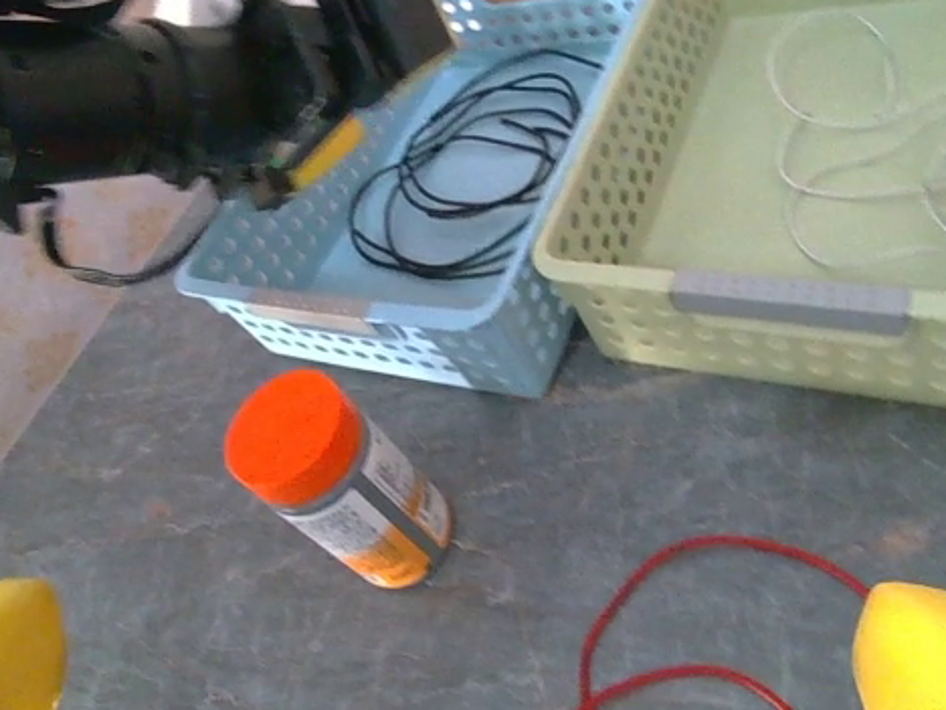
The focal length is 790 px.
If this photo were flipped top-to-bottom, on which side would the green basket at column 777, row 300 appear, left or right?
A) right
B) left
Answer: A
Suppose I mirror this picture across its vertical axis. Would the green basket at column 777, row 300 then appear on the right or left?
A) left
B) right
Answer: A
